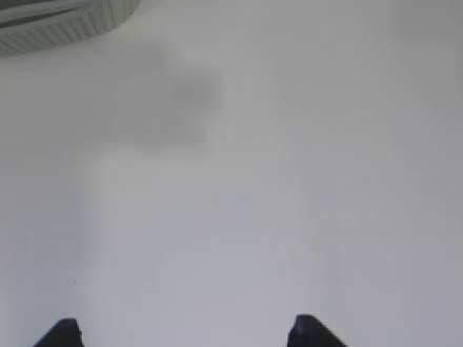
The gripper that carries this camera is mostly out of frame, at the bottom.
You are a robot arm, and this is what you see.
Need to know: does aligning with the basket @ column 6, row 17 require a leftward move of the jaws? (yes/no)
yes
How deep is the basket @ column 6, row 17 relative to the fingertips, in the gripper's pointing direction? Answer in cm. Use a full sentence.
The fingertips would draw even with the basket @ column 6, row 17 after a forward move of 15.3 cm.
